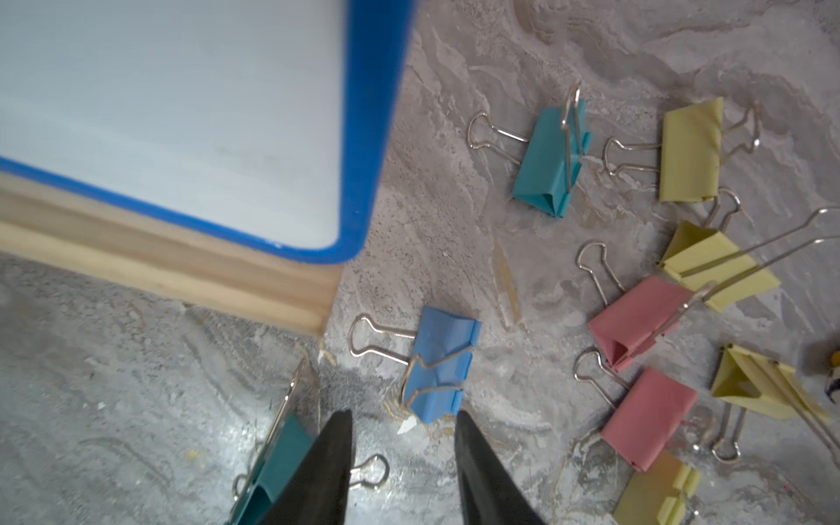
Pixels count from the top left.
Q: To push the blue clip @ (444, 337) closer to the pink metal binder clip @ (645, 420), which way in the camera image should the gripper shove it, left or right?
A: right
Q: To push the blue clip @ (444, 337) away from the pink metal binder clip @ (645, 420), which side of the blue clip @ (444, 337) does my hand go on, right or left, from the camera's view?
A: right
